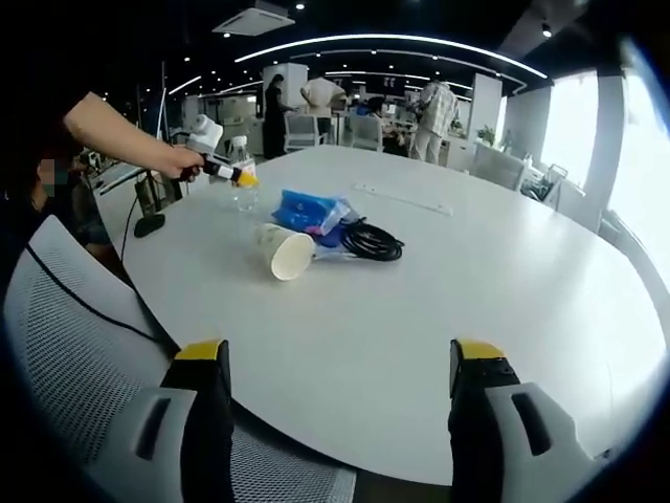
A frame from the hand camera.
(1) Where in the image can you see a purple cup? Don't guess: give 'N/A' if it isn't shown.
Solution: N/A
(2) Find the paper cup and give the pixel. Don't guess: give 'N/A' if it isn't shown.
Solution: (282, 253)
(3) Give me the direct distance from the surface at (467, 335) to the round white table @ (440, 283). Measure in inches. Don't guess: give 'N/A' if it isn't shown.
Solution: about 4.0 inches
